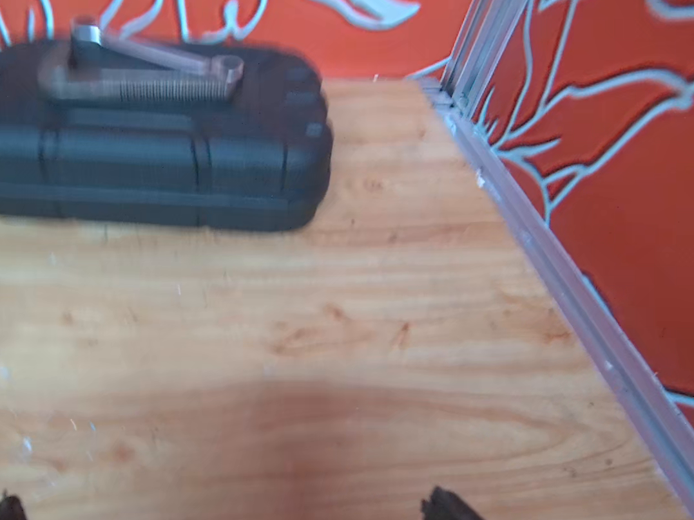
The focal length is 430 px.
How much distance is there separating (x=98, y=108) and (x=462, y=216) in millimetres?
261

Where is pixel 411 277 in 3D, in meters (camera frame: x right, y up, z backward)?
(0.037, -0.011, -0.301)

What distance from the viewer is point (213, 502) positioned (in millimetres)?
184

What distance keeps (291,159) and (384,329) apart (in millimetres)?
108

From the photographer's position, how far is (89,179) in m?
0.23

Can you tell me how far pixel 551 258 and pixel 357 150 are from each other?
0.17 m

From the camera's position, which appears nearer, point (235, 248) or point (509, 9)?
point (235, 248)

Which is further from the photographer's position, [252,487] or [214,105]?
[214,105]

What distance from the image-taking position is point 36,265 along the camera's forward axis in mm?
232

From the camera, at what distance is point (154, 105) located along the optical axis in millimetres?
244

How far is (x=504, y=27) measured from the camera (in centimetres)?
48.1

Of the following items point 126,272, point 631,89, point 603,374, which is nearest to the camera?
point 126,272

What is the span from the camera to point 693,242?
341mm

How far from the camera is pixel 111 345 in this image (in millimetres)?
214

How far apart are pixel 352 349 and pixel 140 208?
0.500 feet

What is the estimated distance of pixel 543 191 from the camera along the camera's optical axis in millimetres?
449

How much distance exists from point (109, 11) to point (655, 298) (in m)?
0.49

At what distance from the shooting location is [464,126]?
484mm

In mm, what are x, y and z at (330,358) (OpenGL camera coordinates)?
(-12, -52, -248)

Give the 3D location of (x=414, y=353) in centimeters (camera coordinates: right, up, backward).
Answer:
(3.4, -5.0, -26.4)

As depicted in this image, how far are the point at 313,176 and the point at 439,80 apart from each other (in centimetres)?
32.3

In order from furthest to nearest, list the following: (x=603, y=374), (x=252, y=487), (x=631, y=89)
1. (x=631, y=89)
2. (x=603, y=374)
3. (x=252, y=487)

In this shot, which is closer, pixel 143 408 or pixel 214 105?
pixel 143 408
